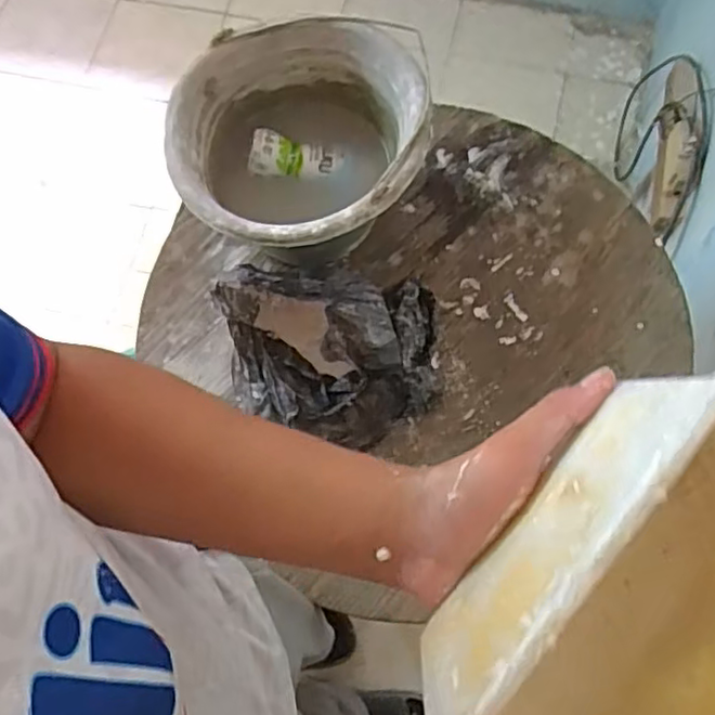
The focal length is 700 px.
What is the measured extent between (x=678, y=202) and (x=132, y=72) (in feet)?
4.679

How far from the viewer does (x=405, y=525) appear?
34.2 centimetres

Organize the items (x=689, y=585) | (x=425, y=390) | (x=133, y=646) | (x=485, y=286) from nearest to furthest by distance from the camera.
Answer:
(x=133, y=646)
(x=689, y=585)
(x=425, y=390)
(x=485, y=286)

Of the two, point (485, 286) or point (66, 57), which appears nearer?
point (485, 286)

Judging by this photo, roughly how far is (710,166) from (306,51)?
776 mm

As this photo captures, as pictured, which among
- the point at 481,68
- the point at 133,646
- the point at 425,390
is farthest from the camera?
the point at 481,68

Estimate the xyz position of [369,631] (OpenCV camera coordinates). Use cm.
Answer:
(2.4, 53.1, 135.2)

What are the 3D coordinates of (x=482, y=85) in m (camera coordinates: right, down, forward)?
(0.329, -0.715, 1.830)

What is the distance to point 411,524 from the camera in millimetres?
342

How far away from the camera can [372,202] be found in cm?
62.6

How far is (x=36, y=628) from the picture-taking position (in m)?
0.227

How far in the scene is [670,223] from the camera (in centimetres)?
124.0

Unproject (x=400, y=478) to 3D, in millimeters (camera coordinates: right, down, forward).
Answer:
(22, 61, 353)

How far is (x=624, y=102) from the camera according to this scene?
1.694m

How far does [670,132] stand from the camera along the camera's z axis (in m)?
1.275

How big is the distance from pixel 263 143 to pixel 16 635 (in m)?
0.602

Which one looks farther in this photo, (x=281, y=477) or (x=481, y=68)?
(x=481, y=68)

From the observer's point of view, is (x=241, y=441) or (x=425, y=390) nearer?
(x=241, y=441)

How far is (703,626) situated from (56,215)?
1752mm

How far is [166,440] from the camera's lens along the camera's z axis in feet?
1.162

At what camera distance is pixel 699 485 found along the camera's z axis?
0.344 metres

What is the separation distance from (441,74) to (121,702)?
185.0 cm

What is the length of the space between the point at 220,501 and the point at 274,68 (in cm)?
53.3
